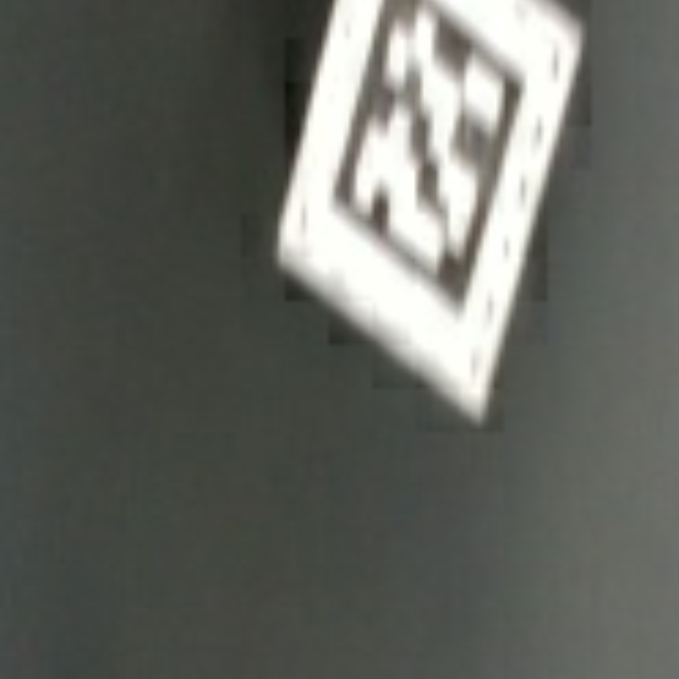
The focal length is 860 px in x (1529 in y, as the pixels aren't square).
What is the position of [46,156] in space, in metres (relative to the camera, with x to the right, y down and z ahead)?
(-0.047, -0.017, 0.145)

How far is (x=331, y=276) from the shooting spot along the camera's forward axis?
11.6 cm

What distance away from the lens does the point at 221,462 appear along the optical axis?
0.495 ft

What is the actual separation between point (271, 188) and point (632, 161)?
6.1 cm

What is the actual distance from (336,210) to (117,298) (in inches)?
1.92

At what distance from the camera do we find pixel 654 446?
0.490 ft

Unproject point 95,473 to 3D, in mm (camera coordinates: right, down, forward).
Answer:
(-41, 13, 151)

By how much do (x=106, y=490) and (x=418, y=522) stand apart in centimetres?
5.3

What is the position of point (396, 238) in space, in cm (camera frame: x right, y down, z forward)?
(0.8, -0.8, 11.6)

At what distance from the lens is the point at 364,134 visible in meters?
0.11

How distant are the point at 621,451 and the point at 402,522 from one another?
4.0cm

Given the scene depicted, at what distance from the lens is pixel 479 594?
0.503 ft

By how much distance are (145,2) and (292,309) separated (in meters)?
0.04

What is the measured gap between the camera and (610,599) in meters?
0.15

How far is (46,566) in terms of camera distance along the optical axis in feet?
0.50

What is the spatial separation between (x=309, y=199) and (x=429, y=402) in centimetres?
4.3

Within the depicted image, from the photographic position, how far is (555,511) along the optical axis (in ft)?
0.50

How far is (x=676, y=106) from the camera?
0.467 feet
